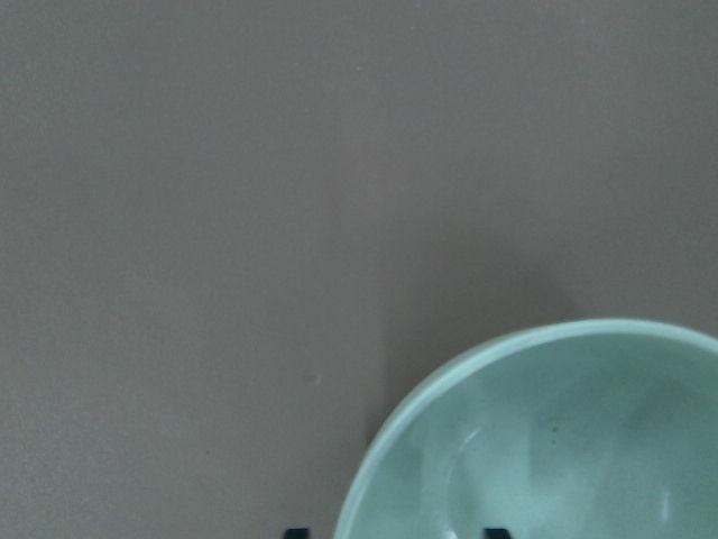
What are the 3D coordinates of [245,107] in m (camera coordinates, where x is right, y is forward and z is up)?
(-0.038, 0.173, 0.055)

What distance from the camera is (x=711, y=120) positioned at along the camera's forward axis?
181mm

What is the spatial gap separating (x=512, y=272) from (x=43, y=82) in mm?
168

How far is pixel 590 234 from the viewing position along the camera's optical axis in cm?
18.1

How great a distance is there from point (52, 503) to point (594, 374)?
0.621 ft

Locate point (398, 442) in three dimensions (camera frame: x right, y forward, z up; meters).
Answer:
(0.013, 0.177, -0.058)

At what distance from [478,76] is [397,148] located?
37 millimetres

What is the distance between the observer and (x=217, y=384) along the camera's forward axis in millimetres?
177

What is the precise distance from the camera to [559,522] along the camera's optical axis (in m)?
0.18

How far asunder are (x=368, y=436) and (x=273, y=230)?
0.255ft

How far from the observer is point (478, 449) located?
0.18 m

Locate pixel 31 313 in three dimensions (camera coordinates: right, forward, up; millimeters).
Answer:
(-109, 173, -14)

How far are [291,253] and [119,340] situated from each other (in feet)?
0.21

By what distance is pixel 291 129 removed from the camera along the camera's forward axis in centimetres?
17.4

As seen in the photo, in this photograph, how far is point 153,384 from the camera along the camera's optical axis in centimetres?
17.6

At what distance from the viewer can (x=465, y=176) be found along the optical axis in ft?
0.58

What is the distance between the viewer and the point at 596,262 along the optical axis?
181mm

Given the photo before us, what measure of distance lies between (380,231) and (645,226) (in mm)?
92
